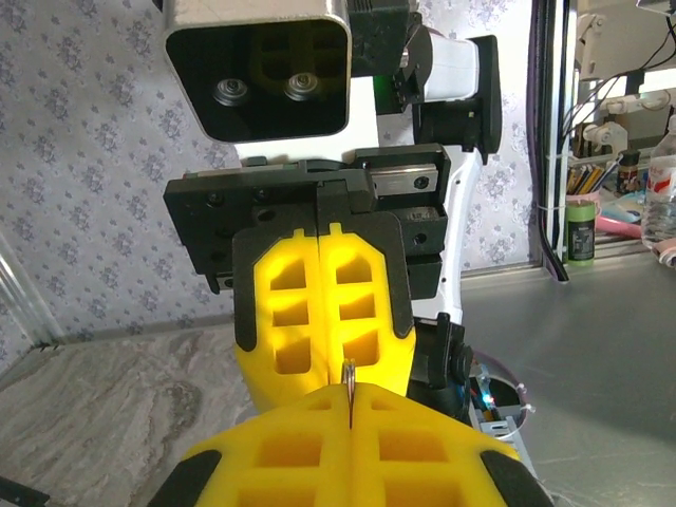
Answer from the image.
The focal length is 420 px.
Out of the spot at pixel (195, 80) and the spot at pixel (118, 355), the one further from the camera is the spot at pixel (118, 355).
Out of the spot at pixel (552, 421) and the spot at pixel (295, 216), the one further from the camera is the spot at pixel (552, 421).
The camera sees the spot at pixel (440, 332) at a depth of 41.8 cm.
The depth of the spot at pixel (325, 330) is 11.5 cm.
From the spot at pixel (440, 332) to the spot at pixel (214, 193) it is 33.0 cm.
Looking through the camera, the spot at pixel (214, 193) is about 13.7 cm away.
